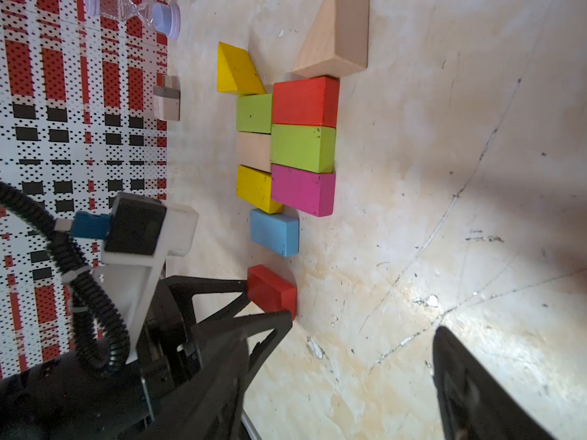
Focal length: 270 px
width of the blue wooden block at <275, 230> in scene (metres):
0.03
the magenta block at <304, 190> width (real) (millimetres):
28
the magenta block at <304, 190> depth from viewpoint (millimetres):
198
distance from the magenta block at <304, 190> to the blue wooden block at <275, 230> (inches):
2
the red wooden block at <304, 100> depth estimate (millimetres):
191
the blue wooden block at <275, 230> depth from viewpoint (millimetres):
230
